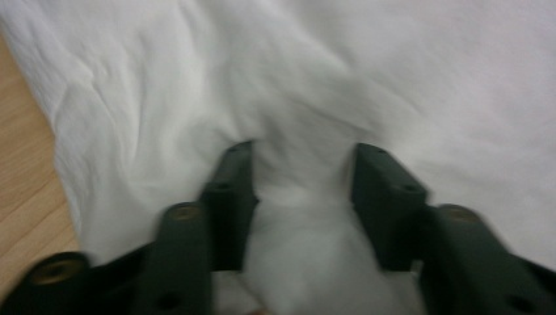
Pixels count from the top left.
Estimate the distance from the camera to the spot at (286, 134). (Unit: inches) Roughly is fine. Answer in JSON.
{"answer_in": 5}
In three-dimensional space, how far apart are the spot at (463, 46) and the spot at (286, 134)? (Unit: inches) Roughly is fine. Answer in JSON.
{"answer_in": 4}
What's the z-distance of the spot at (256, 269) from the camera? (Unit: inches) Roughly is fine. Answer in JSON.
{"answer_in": 4}
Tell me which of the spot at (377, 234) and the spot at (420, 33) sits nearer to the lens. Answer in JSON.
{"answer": "spot at (377, 234)"}
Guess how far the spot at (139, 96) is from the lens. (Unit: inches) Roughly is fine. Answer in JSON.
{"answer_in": 5}
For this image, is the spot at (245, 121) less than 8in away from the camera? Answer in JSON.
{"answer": true}
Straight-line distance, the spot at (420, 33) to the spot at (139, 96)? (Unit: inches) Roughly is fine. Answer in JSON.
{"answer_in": 6}
